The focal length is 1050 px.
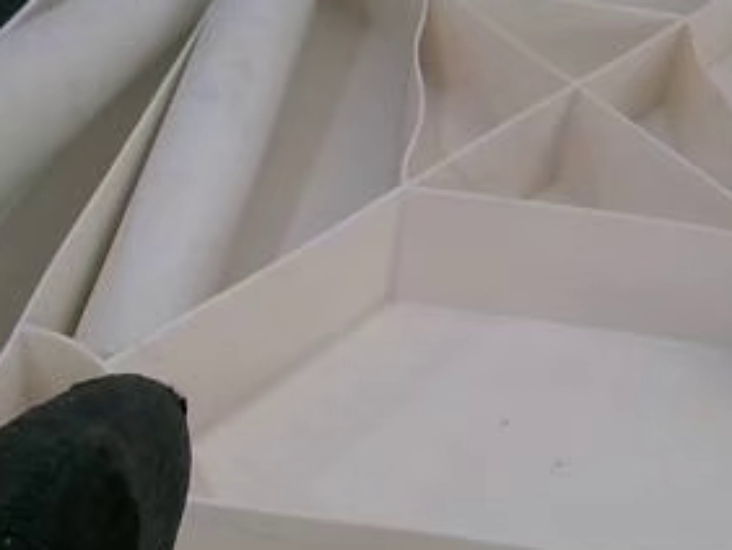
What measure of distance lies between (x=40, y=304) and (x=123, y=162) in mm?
57

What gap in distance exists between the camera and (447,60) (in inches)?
14.92

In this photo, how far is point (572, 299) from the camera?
272 mm

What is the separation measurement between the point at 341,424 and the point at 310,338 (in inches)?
0.94

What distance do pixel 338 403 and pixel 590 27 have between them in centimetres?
23.4

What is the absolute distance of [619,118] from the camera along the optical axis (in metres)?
0.330

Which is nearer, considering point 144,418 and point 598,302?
point 144,418

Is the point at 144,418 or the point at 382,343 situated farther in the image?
the point at 382,343

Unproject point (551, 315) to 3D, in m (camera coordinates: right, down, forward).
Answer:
(0.048, 0.011, 0.274)

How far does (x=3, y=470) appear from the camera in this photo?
77 mm

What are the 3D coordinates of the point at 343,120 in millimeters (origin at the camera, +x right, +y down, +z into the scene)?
(-7, -51, 349)

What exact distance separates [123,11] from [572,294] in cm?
16.0

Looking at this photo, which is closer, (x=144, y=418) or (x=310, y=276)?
(x=144, y=418)

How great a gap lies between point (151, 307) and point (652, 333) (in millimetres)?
132

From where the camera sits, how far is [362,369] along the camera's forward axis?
247mm

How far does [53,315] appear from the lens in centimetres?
21.2

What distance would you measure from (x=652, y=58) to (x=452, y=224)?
0.168 metres

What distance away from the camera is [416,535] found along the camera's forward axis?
0.160m

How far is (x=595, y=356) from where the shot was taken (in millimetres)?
263

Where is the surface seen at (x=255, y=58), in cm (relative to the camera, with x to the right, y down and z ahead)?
(-3.1, -6.1, 29.8)

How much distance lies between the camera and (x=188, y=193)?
0.245 m
